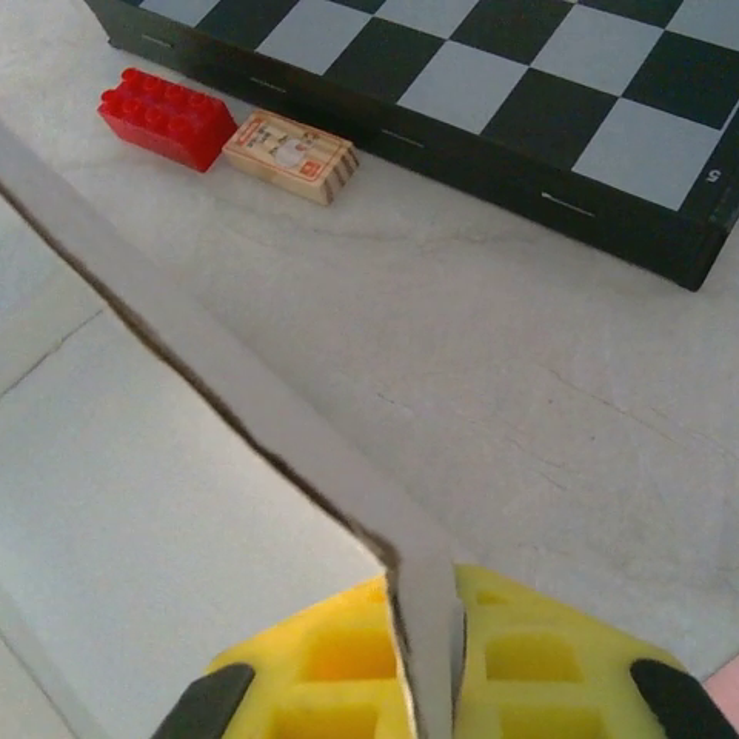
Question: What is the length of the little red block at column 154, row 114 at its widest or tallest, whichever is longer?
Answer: 2.6 in, roughly.

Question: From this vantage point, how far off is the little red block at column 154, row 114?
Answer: Approximately 11.4 in.

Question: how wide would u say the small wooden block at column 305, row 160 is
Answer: It's about 1.2 in across.

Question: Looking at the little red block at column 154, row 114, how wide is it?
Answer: That'd be about 1.4 in.

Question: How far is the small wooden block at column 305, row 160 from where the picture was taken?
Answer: 10.9 in, roughly.

